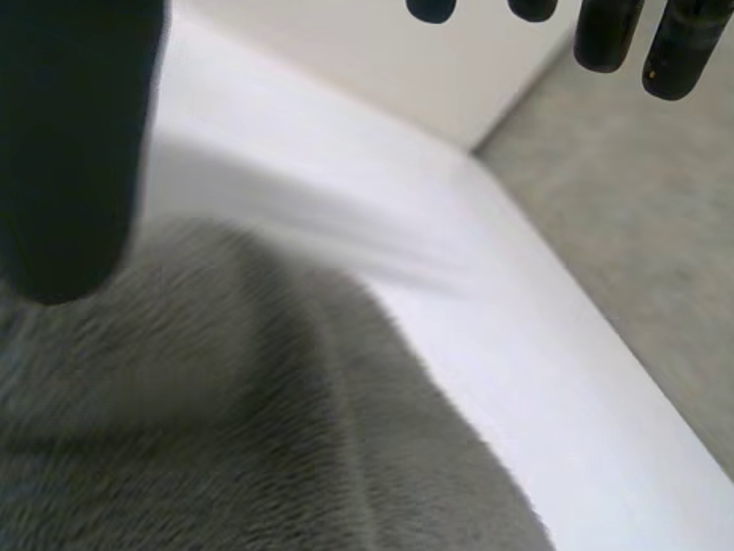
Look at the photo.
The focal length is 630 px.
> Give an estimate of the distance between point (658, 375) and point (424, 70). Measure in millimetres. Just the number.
461
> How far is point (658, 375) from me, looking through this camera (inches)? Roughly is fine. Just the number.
26
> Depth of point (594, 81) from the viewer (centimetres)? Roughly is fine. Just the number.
80
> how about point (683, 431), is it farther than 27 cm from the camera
Yep.
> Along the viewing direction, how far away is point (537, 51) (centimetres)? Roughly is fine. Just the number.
83
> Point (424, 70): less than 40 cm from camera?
Nope.
